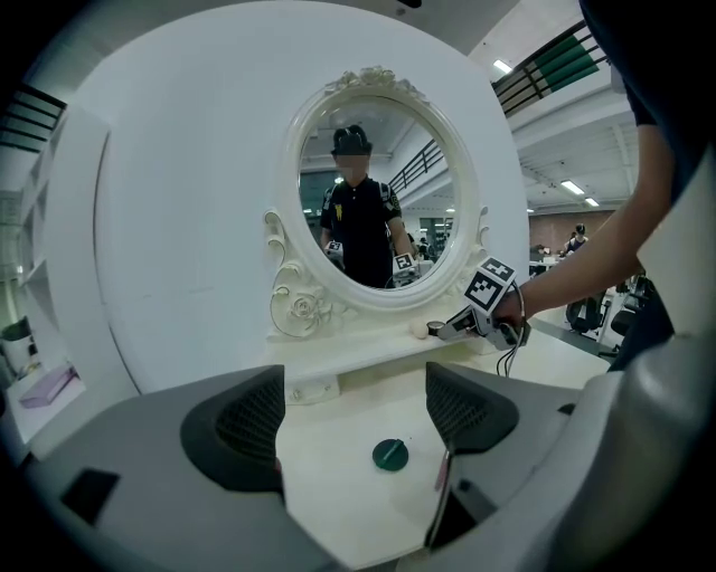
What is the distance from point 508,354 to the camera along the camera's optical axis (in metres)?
0.352

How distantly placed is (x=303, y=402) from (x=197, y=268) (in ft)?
1.464

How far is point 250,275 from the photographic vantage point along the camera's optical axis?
0.386 m

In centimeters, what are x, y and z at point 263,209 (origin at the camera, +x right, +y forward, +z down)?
(-21.7, 35.3, -17.3)

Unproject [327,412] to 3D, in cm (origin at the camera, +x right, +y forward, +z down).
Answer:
(-5.8, 29.3, 26.6)

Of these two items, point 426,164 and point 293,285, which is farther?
point 426,164

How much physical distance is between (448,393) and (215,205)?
558 mm

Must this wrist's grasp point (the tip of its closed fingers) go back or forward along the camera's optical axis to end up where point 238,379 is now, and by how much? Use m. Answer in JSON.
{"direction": "back", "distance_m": 0.053}

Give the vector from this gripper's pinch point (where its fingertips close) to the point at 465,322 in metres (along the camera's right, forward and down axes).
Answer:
(0.209, 0.186, 0.025)

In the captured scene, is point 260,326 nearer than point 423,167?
Yes

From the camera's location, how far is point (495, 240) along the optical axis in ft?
1.588

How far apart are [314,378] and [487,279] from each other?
1.162ft

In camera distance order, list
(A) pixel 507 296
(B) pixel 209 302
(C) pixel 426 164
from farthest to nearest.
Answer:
(C) pixel 426 164, (B) pixel 209 302, (A) pixel 507 296

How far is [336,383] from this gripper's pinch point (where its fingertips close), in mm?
275

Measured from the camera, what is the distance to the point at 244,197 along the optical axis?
1.145 ft

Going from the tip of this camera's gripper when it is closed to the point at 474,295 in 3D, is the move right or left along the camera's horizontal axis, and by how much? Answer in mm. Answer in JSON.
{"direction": "right", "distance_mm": 200}

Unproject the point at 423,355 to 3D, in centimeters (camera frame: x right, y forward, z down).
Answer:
(19.3, 44.4, 20.9)

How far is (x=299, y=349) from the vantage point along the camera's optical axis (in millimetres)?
384

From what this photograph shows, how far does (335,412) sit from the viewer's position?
29.3 centimetres

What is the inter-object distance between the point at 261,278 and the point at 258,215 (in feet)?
0.506

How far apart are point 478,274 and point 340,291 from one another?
0.284m

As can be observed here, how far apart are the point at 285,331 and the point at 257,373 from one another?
364 millimetres

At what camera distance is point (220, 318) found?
40.4 cm

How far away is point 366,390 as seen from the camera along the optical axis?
347 mm

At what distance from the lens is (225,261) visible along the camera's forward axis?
377 millimetres

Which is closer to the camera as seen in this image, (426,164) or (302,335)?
(302,335)

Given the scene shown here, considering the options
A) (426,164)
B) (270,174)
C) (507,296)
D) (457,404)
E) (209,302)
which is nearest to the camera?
(457,404)
